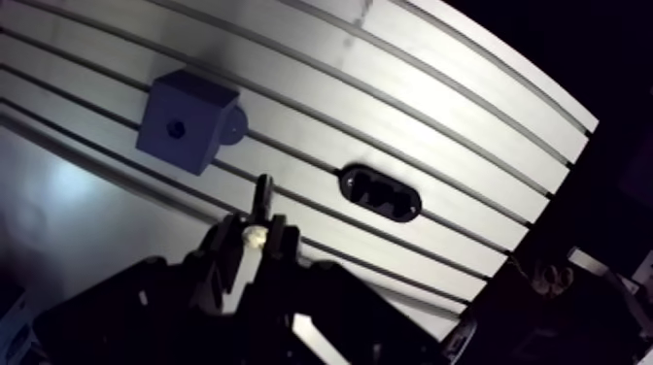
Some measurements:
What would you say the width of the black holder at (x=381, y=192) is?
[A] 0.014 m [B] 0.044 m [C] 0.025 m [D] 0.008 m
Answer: [B] 0.044 m
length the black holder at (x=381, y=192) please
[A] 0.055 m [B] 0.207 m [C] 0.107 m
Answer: [C] 0.107 m
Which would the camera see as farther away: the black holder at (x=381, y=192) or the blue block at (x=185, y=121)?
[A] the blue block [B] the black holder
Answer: [B] the black holder
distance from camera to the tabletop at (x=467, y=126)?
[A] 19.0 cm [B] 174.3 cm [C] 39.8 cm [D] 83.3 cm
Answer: [C] 39.8 cm
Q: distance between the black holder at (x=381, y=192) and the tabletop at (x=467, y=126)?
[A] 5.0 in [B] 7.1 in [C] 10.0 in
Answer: [A] 5.0 in
